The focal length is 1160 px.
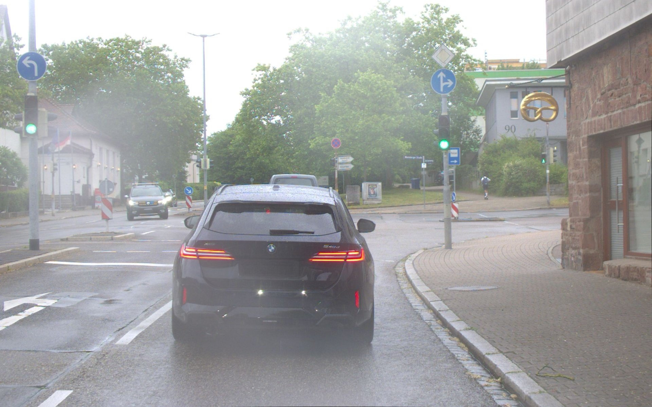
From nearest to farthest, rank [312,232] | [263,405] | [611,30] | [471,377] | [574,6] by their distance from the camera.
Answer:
[263,405] < [471,377] < [312,232] < [611,30] < [574,6]

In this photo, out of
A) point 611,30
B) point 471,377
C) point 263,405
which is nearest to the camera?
point 263,405

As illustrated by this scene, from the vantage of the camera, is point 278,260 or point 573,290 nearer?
point 278,260

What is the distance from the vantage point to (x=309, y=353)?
9.90 m

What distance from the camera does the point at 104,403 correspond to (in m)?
8.07

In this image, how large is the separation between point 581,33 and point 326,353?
9.18 metres

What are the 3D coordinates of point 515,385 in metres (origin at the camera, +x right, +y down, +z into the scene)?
(1.45, 1.40, 8.76)

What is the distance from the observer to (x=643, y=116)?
15232mm

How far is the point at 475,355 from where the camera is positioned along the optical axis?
10420 millimetres

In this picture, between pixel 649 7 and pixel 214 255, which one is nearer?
pixel 214 255

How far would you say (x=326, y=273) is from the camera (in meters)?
9.95

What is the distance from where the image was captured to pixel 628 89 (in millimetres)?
15907

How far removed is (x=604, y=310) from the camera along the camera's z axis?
42.1 ft

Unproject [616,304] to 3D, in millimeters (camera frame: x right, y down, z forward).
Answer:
(3312, 1183, 13167)

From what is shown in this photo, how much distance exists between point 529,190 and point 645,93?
60693 mm

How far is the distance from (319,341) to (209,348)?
978mm

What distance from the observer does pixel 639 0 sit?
48.1 feet

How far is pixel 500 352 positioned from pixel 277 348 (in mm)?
2012

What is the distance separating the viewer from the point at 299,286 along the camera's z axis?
32.3 feet

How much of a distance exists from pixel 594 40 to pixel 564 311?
17.1ft

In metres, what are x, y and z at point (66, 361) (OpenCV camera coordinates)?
(-2.18, 1.36, 9.83)

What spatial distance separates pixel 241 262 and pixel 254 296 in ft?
1.04
